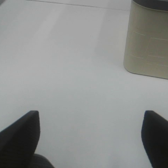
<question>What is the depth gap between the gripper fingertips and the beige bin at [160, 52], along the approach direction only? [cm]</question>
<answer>Roughly 27.5 centimetres.</answer>
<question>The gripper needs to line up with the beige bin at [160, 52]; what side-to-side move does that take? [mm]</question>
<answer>158 millimetres to the right.</answer>
